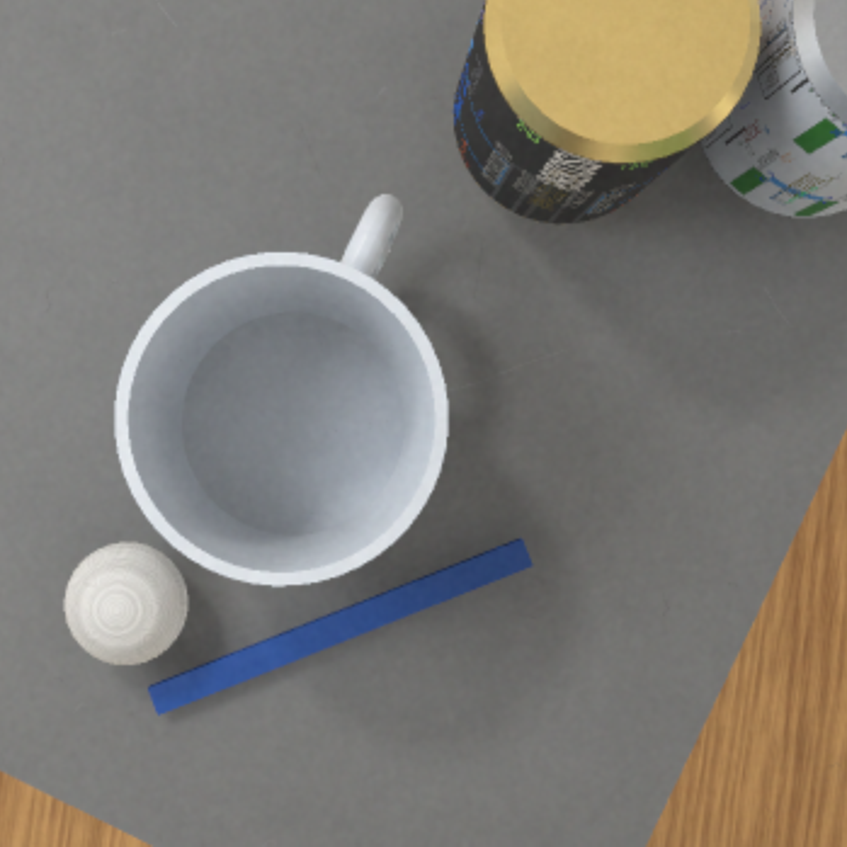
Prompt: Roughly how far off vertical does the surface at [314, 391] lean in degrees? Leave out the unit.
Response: 90

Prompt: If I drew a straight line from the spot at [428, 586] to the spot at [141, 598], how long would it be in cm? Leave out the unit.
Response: 9.7

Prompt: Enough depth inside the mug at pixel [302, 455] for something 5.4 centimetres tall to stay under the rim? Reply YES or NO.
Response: YES

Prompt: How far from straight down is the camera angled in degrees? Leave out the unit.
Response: 4

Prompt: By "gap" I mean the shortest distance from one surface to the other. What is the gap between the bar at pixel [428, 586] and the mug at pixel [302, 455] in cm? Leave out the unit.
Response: 2.3

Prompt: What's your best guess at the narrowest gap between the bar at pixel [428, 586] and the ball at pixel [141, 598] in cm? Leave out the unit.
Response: 1.3

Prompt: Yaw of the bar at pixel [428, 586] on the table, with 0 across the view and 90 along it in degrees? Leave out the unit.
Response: 22

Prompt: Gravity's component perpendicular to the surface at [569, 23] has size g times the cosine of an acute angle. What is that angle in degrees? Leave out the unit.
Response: 0

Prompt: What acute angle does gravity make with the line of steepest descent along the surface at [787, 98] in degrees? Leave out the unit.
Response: 0

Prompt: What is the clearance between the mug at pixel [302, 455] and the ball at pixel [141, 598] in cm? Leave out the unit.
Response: 1.7

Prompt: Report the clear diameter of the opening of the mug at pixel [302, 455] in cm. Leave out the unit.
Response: 8.5

